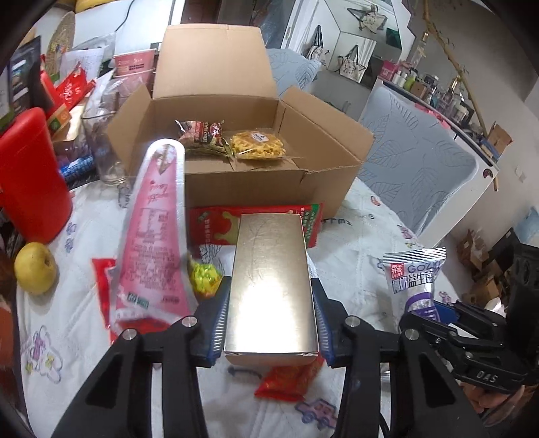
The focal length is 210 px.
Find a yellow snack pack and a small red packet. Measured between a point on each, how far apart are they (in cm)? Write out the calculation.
Yellow snack pack: pixel (258, 145), depth: about 30.0 cm
Small red packet: pixel (290, 381), depth: about 11.4 cm
Offset across the image: about 23.5 cm
Depth offset = 30.0 - 11.4 = 18.6 cm
Total distance = sqrt(offset across the image^2 + depth offset^2) = sqrt(23.5^2 + 18.6^2) = 30.0 cm
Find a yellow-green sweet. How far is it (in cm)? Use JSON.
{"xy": [204, 278], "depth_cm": 14.1}
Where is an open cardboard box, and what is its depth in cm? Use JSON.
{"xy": [270, 182], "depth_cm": 16.8}
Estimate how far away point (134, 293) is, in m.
0.109
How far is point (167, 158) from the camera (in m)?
0.125
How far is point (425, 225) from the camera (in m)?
0.515
